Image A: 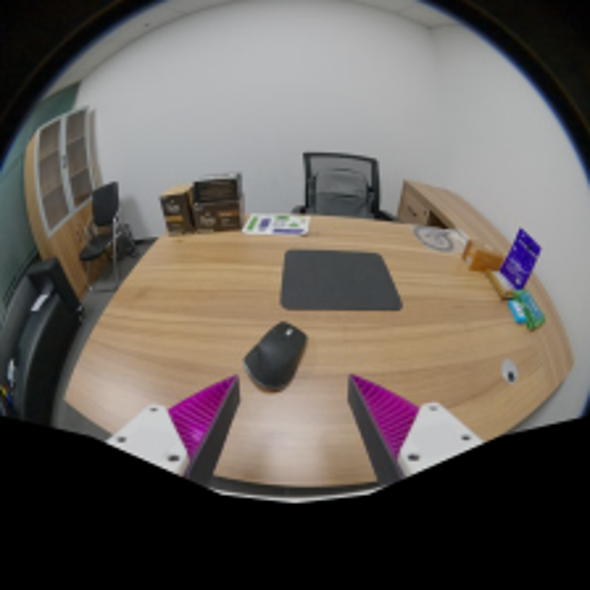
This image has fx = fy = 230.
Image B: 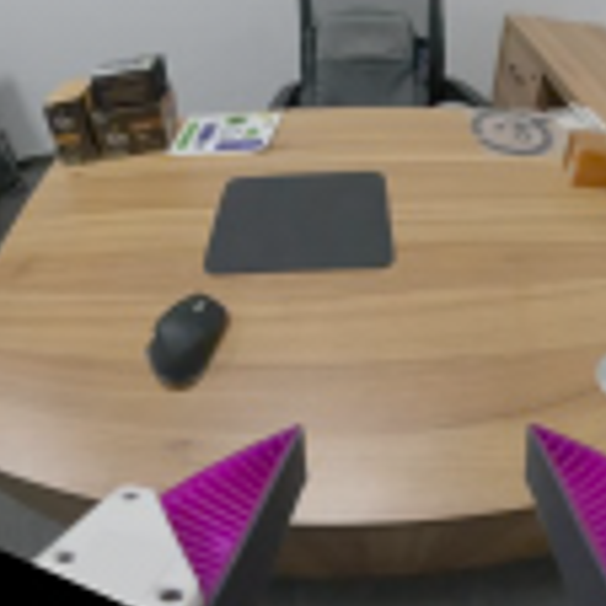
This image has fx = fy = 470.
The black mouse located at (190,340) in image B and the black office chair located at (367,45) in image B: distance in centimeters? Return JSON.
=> {"result_cm": 98.6}
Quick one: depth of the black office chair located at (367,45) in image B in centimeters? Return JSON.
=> {"result_cm": 111.8}
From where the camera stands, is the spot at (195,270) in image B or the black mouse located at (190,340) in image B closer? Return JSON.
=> {"result": "black mouse located at (190,340) in image B"}
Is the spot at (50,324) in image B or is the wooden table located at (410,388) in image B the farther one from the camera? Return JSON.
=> {"result": "spot at (50,324) in image B"}
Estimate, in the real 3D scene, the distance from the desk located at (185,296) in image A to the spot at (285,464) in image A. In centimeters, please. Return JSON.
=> {"result_cm": 38.7}
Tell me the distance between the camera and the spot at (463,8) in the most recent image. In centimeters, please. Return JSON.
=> {"result_cm": 158.2}
